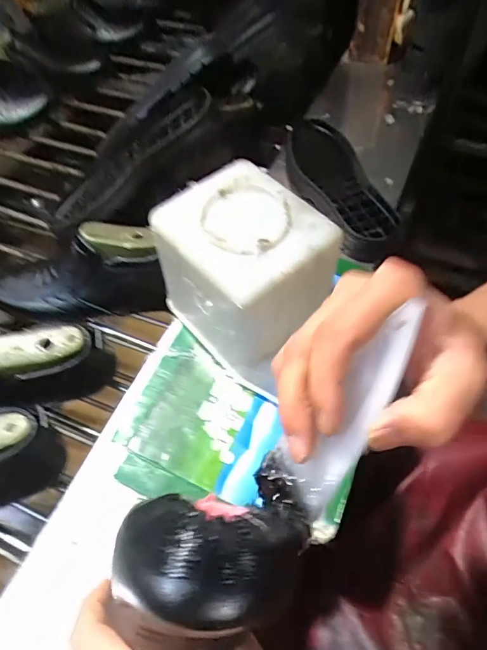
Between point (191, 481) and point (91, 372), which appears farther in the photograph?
point (91, 372)

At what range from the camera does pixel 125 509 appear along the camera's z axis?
430mm

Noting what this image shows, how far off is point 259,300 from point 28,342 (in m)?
0.26

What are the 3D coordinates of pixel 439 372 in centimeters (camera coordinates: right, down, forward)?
(9.4, 2.3, 20.5)

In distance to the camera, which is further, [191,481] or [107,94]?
[107,94]

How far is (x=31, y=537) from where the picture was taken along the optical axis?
2.449ft

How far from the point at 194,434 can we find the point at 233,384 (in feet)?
0.23

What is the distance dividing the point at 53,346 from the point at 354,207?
442 mm

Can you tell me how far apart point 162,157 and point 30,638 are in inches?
22.18

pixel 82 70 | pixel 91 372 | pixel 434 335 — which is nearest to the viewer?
pixel 434 335

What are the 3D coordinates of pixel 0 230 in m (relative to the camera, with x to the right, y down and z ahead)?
(-0.636, -0.248, 1.123)

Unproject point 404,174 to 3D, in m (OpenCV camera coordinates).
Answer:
(0.410, -0.385, 1.095)

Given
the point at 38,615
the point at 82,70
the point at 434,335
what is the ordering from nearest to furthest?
the point at 434,335, the point at 38,615, the point at 82,70

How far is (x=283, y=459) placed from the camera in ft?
0.75

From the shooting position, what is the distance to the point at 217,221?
0.40m

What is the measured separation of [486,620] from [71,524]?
1.378 ft

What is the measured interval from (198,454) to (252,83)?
735mm

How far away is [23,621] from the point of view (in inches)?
15.51

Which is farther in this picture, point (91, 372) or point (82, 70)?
point (82, 70)

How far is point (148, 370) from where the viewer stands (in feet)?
1.68

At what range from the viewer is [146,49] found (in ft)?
4.27

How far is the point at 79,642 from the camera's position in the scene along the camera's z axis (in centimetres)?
24.0

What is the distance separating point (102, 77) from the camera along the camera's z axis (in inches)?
41.81
